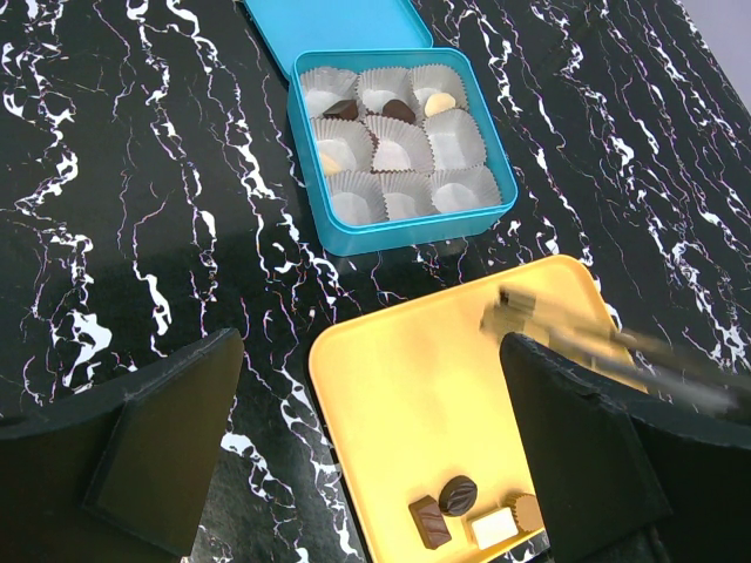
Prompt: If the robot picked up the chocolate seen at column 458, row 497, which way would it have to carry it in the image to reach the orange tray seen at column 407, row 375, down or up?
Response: up

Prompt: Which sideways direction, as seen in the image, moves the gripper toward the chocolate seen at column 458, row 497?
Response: right

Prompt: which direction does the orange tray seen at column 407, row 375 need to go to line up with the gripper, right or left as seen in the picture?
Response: left

